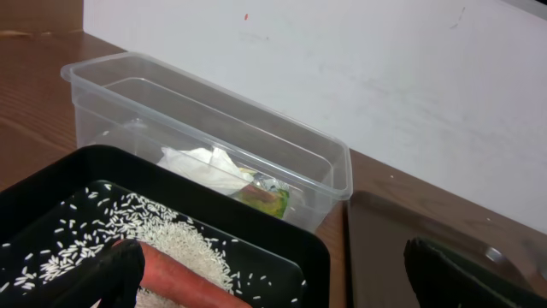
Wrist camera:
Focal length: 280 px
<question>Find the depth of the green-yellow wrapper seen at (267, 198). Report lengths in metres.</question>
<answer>About 0.31m</answer>
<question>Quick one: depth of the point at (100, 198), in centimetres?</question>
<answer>About 28cm</answer>
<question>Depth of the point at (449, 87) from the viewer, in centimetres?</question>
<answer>About 53cm</answer>
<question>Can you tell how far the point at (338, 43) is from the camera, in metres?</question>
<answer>About 0.53m</answer>
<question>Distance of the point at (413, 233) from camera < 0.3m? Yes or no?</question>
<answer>No</answer>
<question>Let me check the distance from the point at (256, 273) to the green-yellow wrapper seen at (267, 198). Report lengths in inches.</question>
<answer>About 3in</answer>
